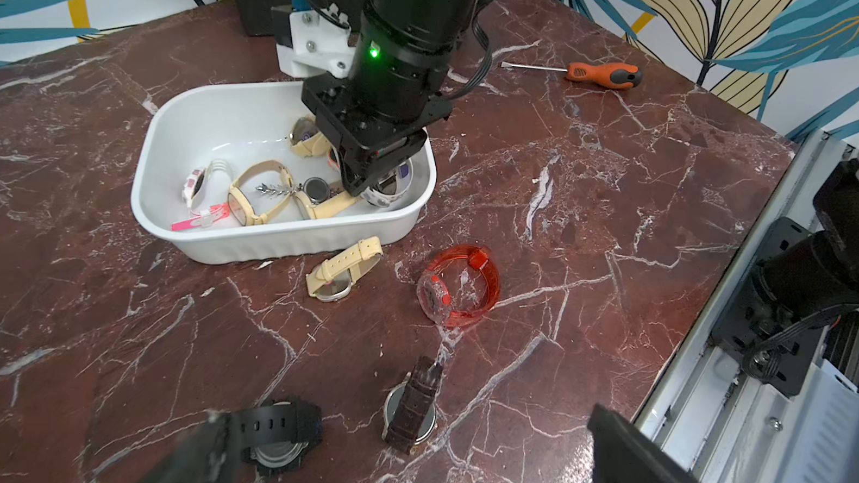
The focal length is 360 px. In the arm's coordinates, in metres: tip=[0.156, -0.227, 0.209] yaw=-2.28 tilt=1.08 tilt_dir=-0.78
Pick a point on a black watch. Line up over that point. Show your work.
Black watch: pixel (281, 426)
Going straight down, the gripper lands at: (375, 467)
Offset right in the picture: about -0.060 m
Offset up in the picture: about 0.017 m
Picture right, in the arm's axes = (cos(yaw), sin(yaw)) = (cos(-2.28), sin(-2.28)) = (-0.651, -0.759)
Picture up, in the arm's axes = (-sin(yaw), cos(yaw)) = (0.759, -0.651)
Move = offset right * picture right + offset up * picture up = -0.060 * (-0.651, -0.759) + 0.017 * (0.759, -0.651) = (0.052, 0.034) m
New position = tip + move = (0.156, -0.227) + (0.052, 0.034) = (0.208, -0.193) m
Distance to move = sqrt(0.052^2 + 0.034^2) = 0.062 m
Lined up to begin with (within 0.02 m)? 0.062 >= 0.02, so no
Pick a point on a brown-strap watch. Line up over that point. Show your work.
Brown-strap watch: pixel (420, 386)
Going straight down, the gripper lands at: (375, 467)
Offset right in the picture: about 0.023 m
Offset up in the picture: about 0.038 m
Picture right, in the arm's axes = (cos(yaw), sin(yaw)) = (cos(-2.28), sin(-2.28)) = (-0.651, -0.759)
Picture up, in the arm's axes = (-sin(yaw), cos(yaw)) = (0.759, -0.651)
Move = offset right * picture right + offset up * picture up = 0.023 * (-0.651, -0.759) + 0.038 * (0.759, -0.651) = (0.014, -0.042) m
New position = tip + move = (0.156, -0.227) + (0.014, -0.042) = (0.170, -0.269) m
Distance to move = sqrt(0.014^2 + (-0.042)^2) = 0.044 m
Lined up to begin with (within 0.02 m)? 0.044 >= 0.02, so no
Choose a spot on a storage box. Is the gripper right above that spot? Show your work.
Storage box: pixel (287, 245)
Going straight down, the gripper lands at: (375, 467)
Offset right in the picture: about -0.086 m
Offset up in the picture: about 0.151 m
Picture right, in the arm's axes = (cos(yaw), sin(yaw)) = (cos(-2.28), sin(-2.28)) = (-0.651, -0.759)
Picture up, in the arm's axes = (-sin(yaw), cos(yaw)) = (0.759, -0.651)
Move = offset right * picture right + offset up * picture up = -0.086 * (-0.651, -0.759) + 0.151 * (0.759, -0.651) = (0.171, -0.033) m
New position = tip + move = (0.156, -0.227) + (0.171, -0.033) = (0.327, -0.260) m
Distance to move = sqrt(0.171^2 + (-0.033)^2) = 0.174 m
Lined up (within 0.02 m)? 0.174 >= 0.02, so no
